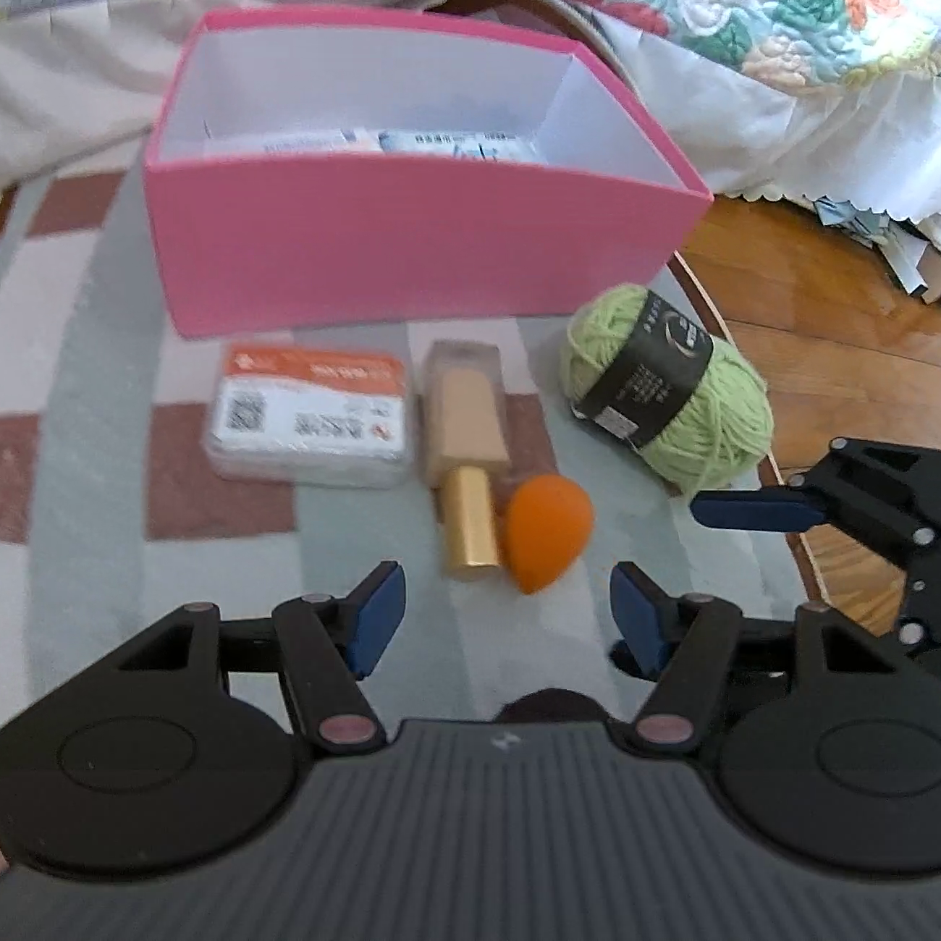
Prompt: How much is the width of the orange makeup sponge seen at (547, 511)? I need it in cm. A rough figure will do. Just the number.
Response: 5

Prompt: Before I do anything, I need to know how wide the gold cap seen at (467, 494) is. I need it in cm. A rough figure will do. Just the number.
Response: 2

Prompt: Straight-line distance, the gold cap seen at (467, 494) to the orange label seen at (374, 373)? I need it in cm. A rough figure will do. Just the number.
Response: 6

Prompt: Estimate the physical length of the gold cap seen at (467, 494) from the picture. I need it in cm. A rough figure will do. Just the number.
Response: 5

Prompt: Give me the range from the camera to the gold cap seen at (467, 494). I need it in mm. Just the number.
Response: 221

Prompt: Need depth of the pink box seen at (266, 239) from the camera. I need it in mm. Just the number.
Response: 197

